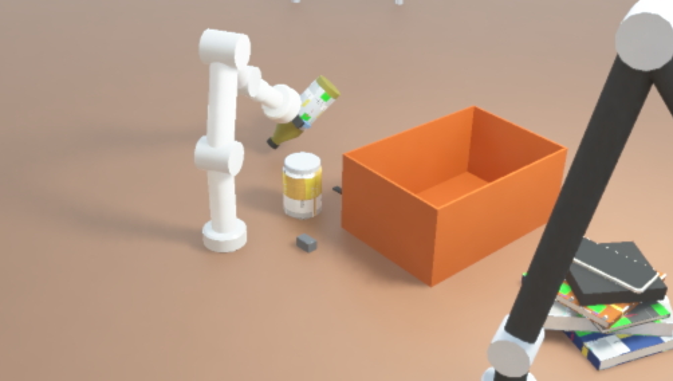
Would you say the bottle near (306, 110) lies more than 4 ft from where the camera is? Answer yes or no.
yes

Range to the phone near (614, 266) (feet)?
4.3

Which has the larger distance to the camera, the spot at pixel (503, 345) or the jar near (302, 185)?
jar near (302, 185)

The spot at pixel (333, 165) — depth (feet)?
6.1

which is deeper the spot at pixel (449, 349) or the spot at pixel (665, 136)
spot at pixel (665, 136)

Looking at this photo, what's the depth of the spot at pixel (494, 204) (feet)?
4.8

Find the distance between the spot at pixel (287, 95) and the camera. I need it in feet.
5.8

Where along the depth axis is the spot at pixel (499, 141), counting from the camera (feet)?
5.6

